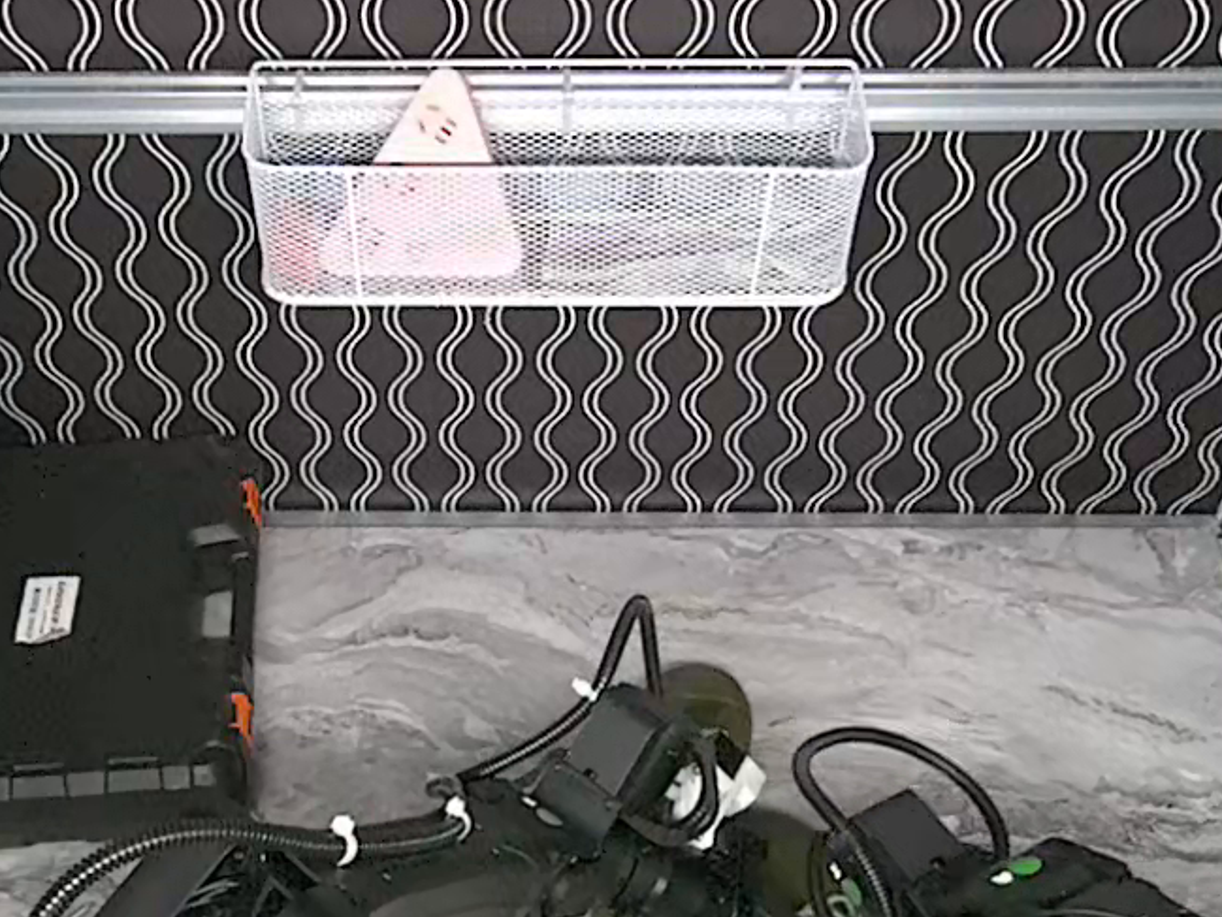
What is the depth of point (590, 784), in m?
0.785
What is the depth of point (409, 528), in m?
1.230
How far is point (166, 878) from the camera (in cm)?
56.5
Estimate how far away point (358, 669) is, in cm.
113.3
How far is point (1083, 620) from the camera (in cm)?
117.1
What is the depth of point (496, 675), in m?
1.129
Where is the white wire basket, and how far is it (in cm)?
(345, 221), 89.5 cm
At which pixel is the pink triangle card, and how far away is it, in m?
(435, 211), 0.884 m
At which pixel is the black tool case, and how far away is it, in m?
(70, 641), 1.049 m
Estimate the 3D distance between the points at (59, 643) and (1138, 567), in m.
0.892
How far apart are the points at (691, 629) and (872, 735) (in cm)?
31.3
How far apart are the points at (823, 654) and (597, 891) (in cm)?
46.0
